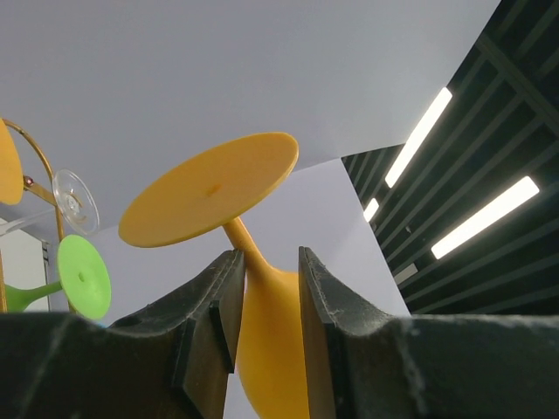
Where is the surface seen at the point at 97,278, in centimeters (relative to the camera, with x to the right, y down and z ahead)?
(-17.1, 6.0, 31.2)

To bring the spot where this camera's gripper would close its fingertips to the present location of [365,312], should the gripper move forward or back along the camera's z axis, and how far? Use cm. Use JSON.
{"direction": "back", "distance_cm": 7.3}

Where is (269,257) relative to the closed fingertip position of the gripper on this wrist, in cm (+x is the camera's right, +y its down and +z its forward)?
(-3.7, 11.9, 87.7)

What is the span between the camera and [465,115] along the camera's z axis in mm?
1984

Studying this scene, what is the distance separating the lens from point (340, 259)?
1039 millimetres

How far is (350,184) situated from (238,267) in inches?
40.75

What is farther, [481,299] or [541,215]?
[481,299]

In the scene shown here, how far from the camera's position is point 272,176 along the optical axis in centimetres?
11.9

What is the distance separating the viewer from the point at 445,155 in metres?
2.29

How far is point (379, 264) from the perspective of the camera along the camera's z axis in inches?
41.11

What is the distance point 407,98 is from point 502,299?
1946 millimetres

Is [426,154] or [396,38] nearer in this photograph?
[396,38]

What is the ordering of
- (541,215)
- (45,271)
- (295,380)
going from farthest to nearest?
(541,215) → (45,271) → (295,380)

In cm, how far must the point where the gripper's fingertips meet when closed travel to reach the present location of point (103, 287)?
23.8

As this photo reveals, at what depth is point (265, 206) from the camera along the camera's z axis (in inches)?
42.75

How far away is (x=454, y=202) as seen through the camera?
2351mm

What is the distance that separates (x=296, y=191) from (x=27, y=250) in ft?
2.44

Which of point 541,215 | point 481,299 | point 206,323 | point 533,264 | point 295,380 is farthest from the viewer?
point 481,299

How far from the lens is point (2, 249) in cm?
73.8

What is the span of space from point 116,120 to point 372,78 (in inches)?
23.55

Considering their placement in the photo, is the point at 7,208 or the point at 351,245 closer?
the point at 7,208

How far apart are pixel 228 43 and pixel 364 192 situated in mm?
3154

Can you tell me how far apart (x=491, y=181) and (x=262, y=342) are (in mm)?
2225

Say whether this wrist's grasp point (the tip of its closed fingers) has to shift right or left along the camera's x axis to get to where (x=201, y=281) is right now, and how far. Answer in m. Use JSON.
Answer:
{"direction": "left", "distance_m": 0.019}

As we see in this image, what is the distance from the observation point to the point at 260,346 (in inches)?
5.93

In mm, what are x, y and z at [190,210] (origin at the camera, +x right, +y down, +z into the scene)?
(-32, -1, 120)

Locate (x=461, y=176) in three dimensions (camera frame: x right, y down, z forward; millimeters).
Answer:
(1168, -236, 2224)
